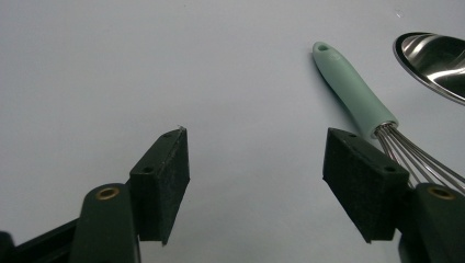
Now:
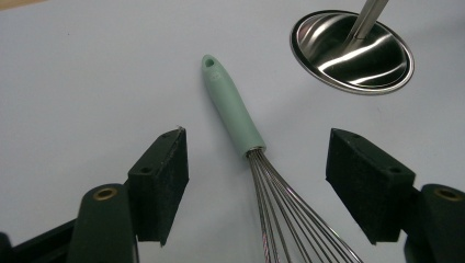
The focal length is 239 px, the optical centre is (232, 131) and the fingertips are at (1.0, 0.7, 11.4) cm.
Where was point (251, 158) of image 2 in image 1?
[381, 133]
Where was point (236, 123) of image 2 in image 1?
[360, 98]
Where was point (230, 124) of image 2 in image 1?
[353, 100]
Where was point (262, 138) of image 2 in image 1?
[392, 114]
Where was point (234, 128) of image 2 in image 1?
[357, 103]
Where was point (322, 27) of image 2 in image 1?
[425, 41]
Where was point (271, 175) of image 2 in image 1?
[409, 149]
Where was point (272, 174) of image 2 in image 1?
[410, 148]
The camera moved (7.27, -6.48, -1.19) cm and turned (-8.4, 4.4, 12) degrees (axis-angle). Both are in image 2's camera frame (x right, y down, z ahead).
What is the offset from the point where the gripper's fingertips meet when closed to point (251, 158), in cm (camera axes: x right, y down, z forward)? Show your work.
Match in image 1: (381, 133)
Lens distortion: small
Corrected for the turn = (381, 133) rotated by (8.4, -4.4, -12) degrees = (353, 70)
Disparity in x = 353 - 251 = 102 px
Pixels from centre = 353 - 232 = 121 px
Depth = (focal length * move right - pixels from centre * move ahead) / disparity = (239 * 7.27 - 121 * (-1.19)) / 102 = (1737.53 - (-143.99)) / 102 = 1881.52 / 102 = 18.4 cm
Right of the camera = (x - centre x) * depth / focal length = (251 - 232) * 18.4 / 239 = 1.5 cm
Down from the camera = (y - centre y) * depth / focal length = (158 - 131) * 18.4 / 239 = 2.1 cm
Offset = (right, down, depth) - fingertips = (1.5, 2.1, 18.4) - (1.0, 0.7, 11.4) = (0.5, 1.4, 7.0) cm
Would closing now pinch that exact spot? no
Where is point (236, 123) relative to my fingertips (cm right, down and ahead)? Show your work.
Match in image 1: (360, 98)
Lens distortion: small
Corrected for the turn = (360, 98) rotated by (8.4, -4.4, -12) degrees = (329, 39)
Disparity in x = 329 - 236 = 93 px
Pixels from centre = 329 - 232 = 97 px
Depth = (focal length * move right - pixels from centre * move ahead) / disparity = (239 * 7.27 - 97 * (-1.19)) / 93 = (1737.53 - (-115.43)) / 93 = 1852.96 / 93 = 19.9 cm
Right of the camera = (x - centre x) * depth / focal length = (236 - 232) * 19.9 / 239 = 0.3 cm
Down from the camera = (y - centre y) * depth / focal length = (123 - 131) * 19.9 / 239 = -0.7 cm
Offset = (right, down, depth) - fingertips = (0.3, -0.7, 19.9) - (1.0, 0.7, 11.4) = (-0.7, -1.4, 8.5) cm
Would closing now pinch that exact spot? no
